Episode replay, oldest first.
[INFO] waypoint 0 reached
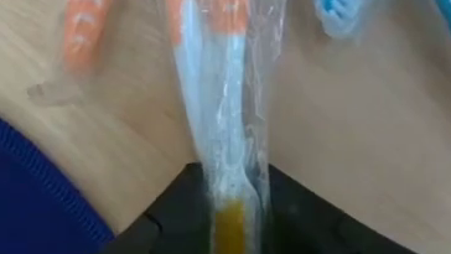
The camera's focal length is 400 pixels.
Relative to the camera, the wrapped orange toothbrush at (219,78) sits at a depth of 0.096 meters.
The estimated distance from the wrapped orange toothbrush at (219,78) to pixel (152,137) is 0.028 meters.
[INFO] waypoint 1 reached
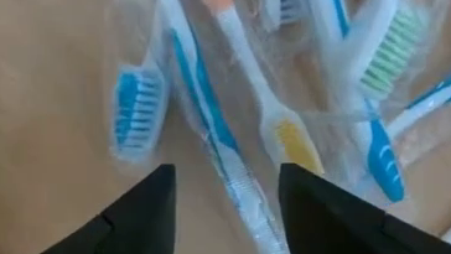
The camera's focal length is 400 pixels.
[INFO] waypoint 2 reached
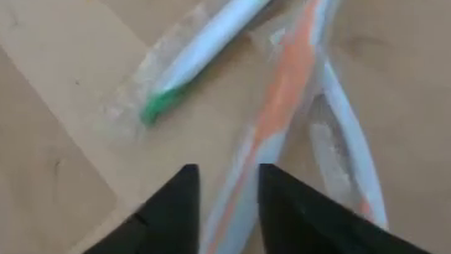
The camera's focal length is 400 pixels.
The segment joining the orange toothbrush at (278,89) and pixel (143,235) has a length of 0.089 meters.
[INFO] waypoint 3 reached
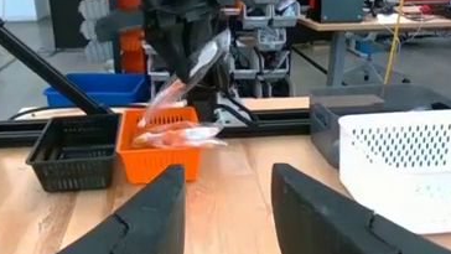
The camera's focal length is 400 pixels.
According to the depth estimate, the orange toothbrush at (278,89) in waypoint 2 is 0.142 meters from the camera.
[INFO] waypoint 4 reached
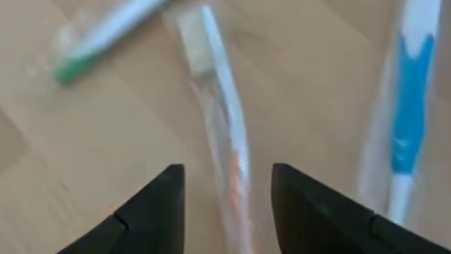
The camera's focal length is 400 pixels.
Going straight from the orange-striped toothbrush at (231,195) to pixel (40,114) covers 0.083 meters.
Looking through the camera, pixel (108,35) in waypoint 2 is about 0.162 meters away.
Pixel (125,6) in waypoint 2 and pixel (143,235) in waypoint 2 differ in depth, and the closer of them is pixel (143,235) in waypoint 2.
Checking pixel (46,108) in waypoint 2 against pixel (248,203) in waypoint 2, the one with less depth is pixel (248,203) in waypoint 2.
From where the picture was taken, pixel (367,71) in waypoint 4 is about 0.175 meters away.
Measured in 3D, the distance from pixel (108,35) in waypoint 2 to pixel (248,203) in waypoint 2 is 0.090 meters.
